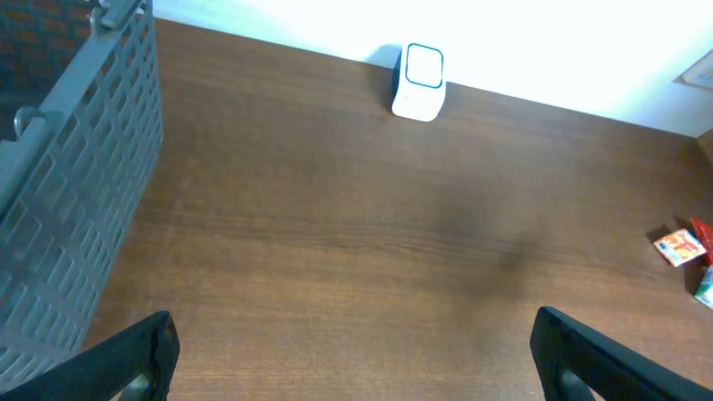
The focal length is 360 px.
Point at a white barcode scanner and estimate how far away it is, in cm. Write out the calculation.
Pixel: (419, 81)
Edge pixels: (418, 119), (420, 45)
Span in pixels = sqrt((420 - 418)^2 + (119 - 45)^2) = 74 px
Physical span ≈ 13.6 cm
Distance from the camera = focal length * physical span / span in pixels = 360 * 13.6 / 74 = 66.2 cm
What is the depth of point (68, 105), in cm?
23.5
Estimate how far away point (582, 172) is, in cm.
75.0
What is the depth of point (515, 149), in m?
0.730
